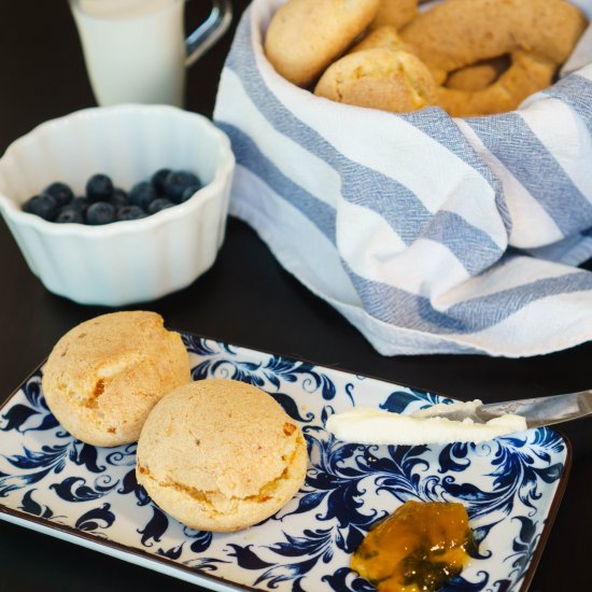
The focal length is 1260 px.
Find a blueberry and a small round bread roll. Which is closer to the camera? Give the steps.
Blueberry: at (179, 184), depth ≈ 55.2 cm
Small round bread roll: at (220, 454), depth ≈ 41.4 cm
Compare the depths: 41.4 < 55.2
Answer: small round bread roll
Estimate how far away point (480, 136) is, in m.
0.472
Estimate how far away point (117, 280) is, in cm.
51.0
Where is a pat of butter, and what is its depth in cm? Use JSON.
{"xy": [418, 427], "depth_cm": 43.2}
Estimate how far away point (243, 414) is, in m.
0.424
